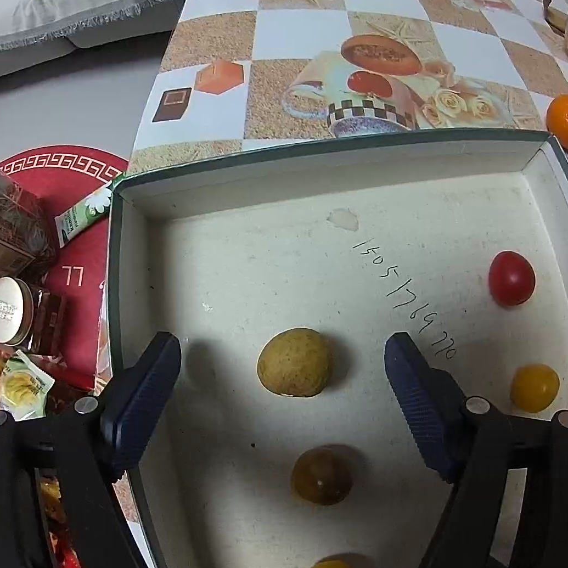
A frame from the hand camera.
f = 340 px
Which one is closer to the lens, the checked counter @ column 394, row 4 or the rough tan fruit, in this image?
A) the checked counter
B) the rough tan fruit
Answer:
B) the rough tan fruit
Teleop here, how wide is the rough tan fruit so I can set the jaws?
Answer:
25mm
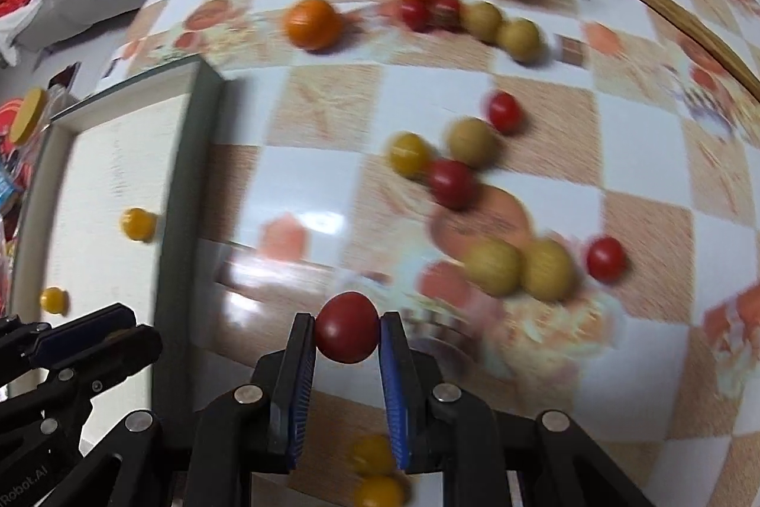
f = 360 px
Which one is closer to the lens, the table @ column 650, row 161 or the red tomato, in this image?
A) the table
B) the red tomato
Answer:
B) the red tomato
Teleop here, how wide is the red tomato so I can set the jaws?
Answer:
21mm
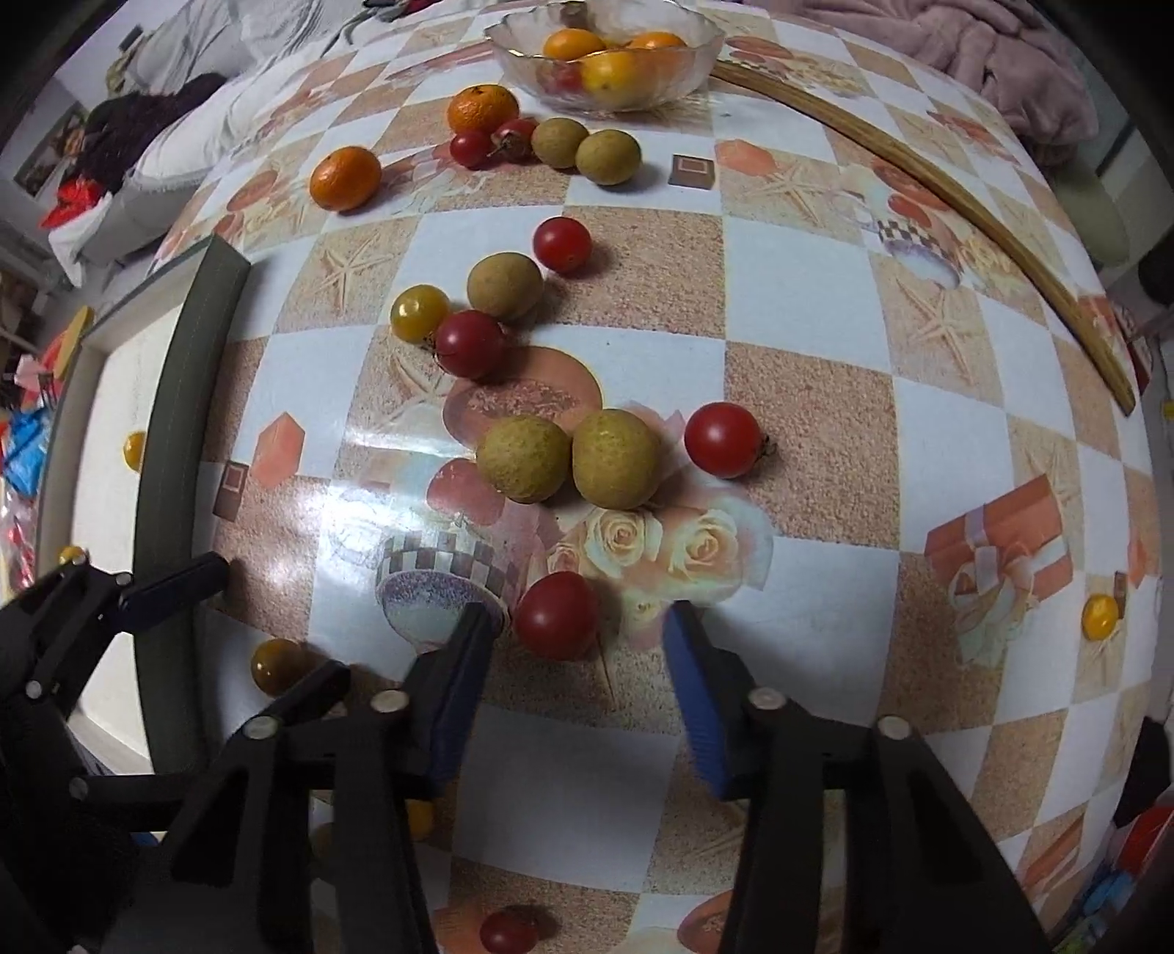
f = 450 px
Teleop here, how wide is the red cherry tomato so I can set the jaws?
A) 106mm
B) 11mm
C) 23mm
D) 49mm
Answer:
C) 23mm
